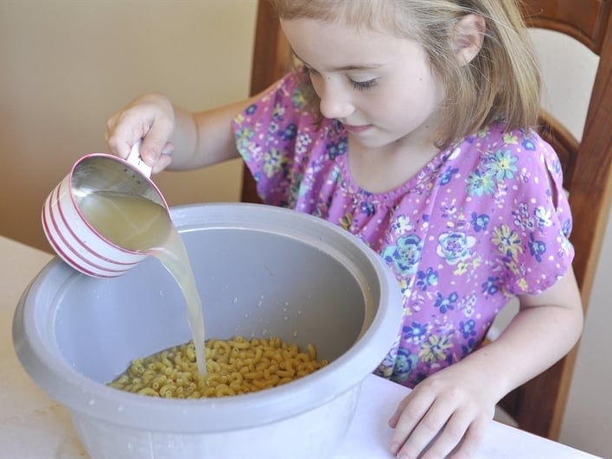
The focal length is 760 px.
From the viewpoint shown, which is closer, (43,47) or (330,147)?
(330,147)

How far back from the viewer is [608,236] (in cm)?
121

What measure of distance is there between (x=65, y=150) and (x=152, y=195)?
1.24 m

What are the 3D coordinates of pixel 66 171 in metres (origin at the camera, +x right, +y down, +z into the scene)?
(-0.61, -0.15, 1.94)

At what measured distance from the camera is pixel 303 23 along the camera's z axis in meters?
0.77

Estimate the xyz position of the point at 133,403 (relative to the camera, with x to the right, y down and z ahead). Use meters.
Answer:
(-0.12, 0.12, 0.52)

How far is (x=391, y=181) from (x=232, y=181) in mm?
836

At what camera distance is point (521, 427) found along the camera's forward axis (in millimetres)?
1077

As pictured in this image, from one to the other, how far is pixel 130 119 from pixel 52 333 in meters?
0.33

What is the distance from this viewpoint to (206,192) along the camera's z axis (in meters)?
1.79

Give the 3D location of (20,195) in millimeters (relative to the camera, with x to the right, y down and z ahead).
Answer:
(-748, -88, 2017)

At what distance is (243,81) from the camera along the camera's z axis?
1581 millimetres

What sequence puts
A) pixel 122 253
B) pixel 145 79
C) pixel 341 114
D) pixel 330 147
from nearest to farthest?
pixel 122 253 < pixel 341 114 < pixel 330 147 < pixel 145 79

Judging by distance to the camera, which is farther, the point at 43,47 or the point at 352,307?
the point at 43,47

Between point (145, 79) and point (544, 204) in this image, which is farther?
point (145, 79)

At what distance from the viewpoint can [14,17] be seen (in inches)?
70.9

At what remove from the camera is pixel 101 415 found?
1.71ft

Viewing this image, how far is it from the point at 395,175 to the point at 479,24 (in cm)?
21

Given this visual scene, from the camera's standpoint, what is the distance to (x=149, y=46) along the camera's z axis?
167cm

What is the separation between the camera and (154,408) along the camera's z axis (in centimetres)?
52

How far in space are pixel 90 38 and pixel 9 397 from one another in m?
1.17

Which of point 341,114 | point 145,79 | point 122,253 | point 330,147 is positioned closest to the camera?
point 122,253

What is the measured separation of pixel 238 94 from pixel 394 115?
0.81 m
